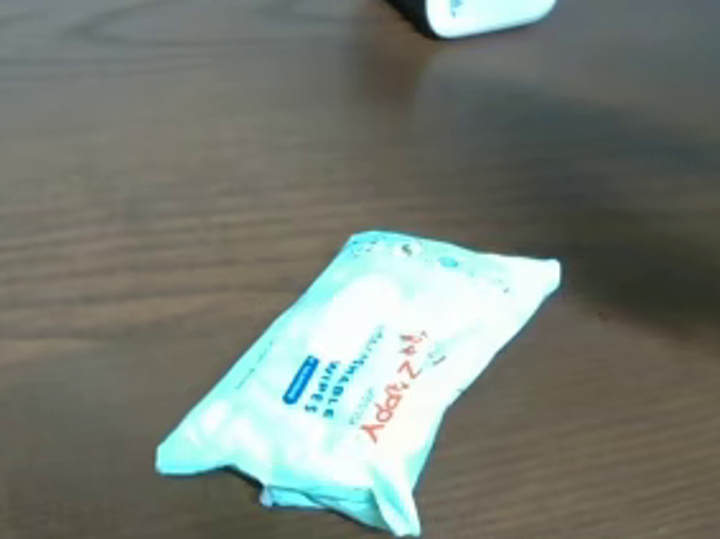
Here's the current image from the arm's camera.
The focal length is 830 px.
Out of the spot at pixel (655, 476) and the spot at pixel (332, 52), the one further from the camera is the spot at pixel (332, 52).
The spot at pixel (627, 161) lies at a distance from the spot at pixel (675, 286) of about 3 inches.
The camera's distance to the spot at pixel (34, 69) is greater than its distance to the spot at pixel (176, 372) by 6 inches.
